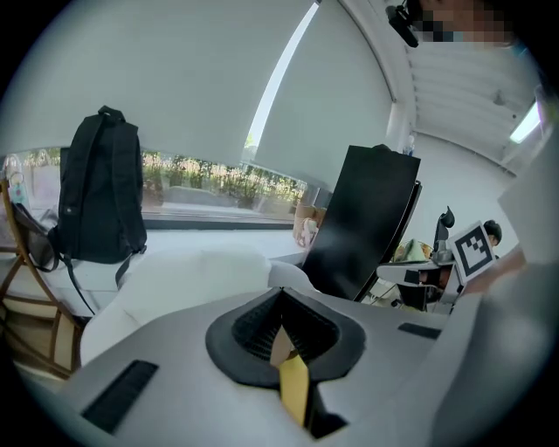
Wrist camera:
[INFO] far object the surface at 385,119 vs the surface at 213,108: surface at 385,119
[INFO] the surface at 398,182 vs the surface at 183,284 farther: surface at 398,182
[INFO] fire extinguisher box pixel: fire extinguisher box not found
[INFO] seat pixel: 202,271
